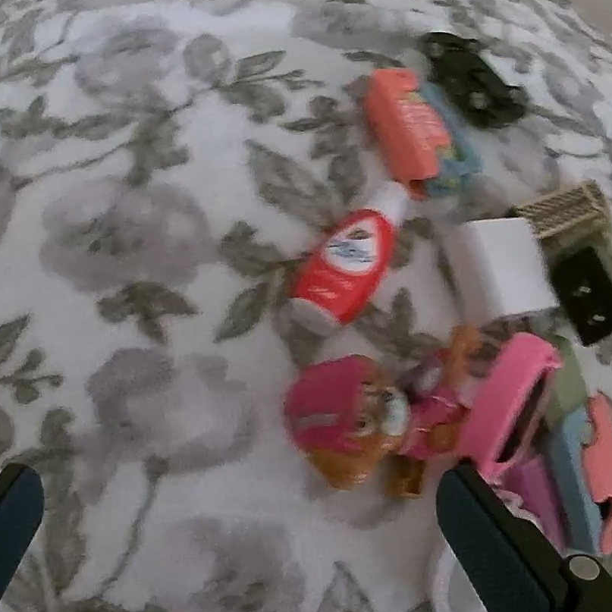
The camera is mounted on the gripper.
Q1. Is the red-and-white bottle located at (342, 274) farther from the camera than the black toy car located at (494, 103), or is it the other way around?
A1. black toy car

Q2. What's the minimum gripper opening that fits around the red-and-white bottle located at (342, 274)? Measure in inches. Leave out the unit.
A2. 1.1

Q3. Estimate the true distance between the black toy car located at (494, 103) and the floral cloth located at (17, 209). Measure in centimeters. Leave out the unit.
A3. 24.6

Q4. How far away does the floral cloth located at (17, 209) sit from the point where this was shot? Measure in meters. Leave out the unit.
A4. 0.194

